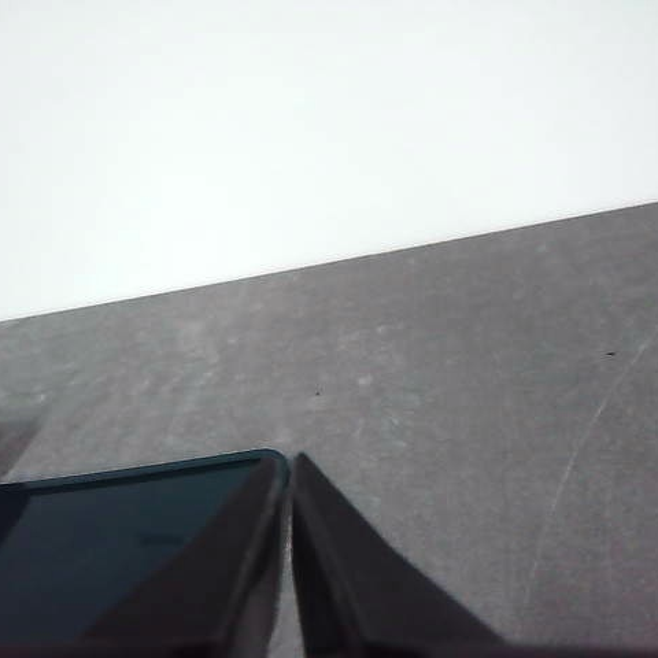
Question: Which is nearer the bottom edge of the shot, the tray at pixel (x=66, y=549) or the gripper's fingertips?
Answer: the tray at pixel (x=66, y=549)

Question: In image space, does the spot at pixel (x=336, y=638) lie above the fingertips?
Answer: no

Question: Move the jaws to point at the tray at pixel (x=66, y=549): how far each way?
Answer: 14.5 cm to the left, then 21.7 cm down

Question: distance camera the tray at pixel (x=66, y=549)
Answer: around 41.6 cm

